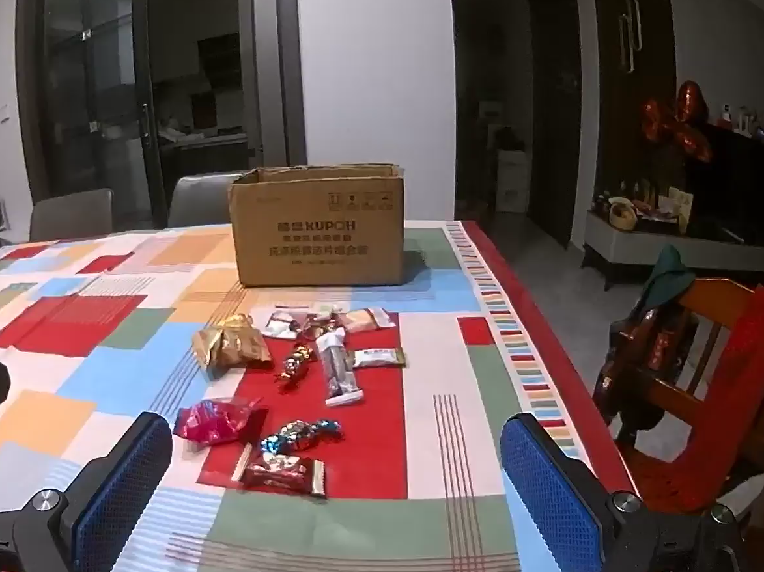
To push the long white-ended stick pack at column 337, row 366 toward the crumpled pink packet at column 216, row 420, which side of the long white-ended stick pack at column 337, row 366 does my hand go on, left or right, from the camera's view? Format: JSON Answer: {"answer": "right"}
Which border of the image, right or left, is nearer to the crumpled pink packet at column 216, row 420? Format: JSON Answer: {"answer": "left"}
